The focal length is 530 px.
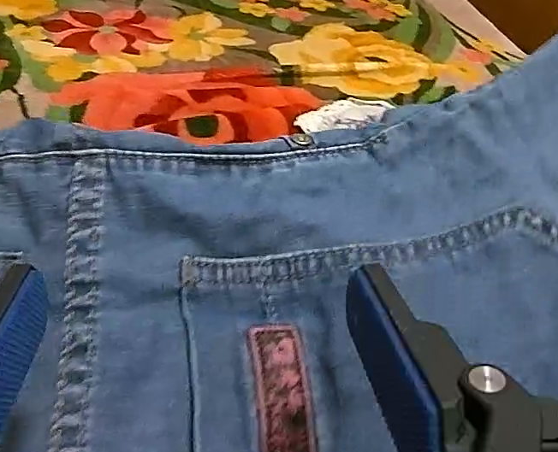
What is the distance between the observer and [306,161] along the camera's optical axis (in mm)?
187

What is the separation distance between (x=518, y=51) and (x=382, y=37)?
36.2 centimetres

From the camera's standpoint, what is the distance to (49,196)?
0.16m

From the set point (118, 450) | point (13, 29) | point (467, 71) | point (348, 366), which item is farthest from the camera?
point (467, 71)

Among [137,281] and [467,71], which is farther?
[467,71]

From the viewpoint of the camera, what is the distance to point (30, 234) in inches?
6.11

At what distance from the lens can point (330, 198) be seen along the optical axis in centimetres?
17.8

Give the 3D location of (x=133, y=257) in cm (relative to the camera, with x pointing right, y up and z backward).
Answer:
(-4.4, -1.0, -15.9)

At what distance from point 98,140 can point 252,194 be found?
57 mm

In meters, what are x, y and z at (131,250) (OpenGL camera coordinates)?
(-0.045, -0.008, -0.160)

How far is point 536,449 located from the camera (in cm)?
6.6

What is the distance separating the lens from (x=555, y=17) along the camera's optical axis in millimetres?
1407

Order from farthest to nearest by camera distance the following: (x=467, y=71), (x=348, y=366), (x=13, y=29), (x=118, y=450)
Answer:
(x=467, y=71)
(x=13, y=29)
(x=348, y=366)
(x=118, y=450)

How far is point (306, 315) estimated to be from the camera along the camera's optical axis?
15.5 centimetres

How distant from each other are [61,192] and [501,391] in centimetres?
14.2

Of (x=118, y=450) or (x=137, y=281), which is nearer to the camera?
(x=118, y=450)

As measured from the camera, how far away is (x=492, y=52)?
1.05 metres

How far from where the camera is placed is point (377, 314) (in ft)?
0.33

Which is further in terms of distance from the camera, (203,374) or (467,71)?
(467,71)

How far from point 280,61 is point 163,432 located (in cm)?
80.3

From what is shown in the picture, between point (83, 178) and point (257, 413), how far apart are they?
94mm

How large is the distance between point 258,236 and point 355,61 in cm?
81.0

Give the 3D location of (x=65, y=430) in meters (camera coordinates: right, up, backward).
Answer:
(-0.054, -0.057, -0.127)
